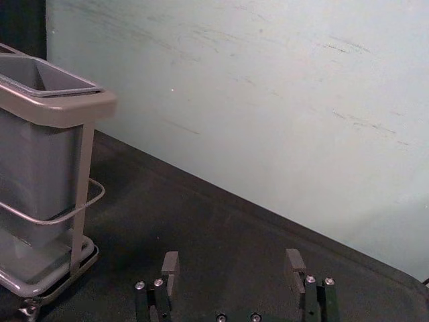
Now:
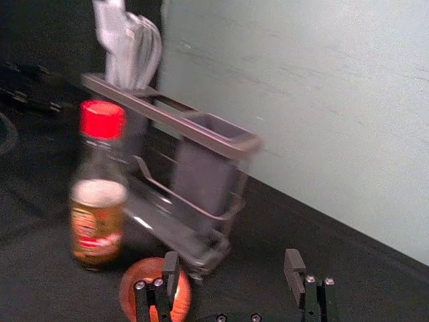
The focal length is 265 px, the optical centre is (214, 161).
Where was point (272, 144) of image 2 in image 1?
[188, 120]
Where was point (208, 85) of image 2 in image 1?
[111, 50]
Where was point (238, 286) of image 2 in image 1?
[104, 312]
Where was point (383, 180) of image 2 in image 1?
[300, 154]
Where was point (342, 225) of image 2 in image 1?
[255, 206]
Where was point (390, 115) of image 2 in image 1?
[305, 85]
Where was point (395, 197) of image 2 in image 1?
[311, 171]
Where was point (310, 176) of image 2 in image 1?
[229, 153]
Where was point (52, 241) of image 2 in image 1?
out of view
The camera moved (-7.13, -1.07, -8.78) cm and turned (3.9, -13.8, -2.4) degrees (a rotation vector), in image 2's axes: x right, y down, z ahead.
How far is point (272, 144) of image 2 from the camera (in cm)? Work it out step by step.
In image 1: (188, 120)
Lens distortion: small
With the camera's turn undone = (188, 120) rotated by (-3.9, 13.8, 2.4) degrees = (253, 138)
Shift in x = 253 - 272 = -19 px
Pixels from centre = 253 - 214 = 39 px
Depth = (focal length · move right - pixels from centre · move ahead) / shift = (265 · (-7.13) - 39 · (-8.78)) / (-19) = (-1889.45 - (-342.42)) / (-19) = -1547.03 / (-19) = 81.4 cm
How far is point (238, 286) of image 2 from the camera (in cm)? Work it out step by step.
In image 1: (104, 312)
Lens distortion: small
With the camera's turn undone = (104, 312) rotated by (-3.9, 13.8, 2.4) degrees = (164, 322)
Shift in x = 164 - 238 = -74 px
Pixels from centre = 164 - 214 = -50 px
Depth = (focal length · move right - pixels from centre · move ahead) / shift = (265 · (-7.13) - (-50) · (-8.78)) / (-74) = (-1889.45 - 439) / (-74) = -2328.45 / (-74) = 31.5 cm
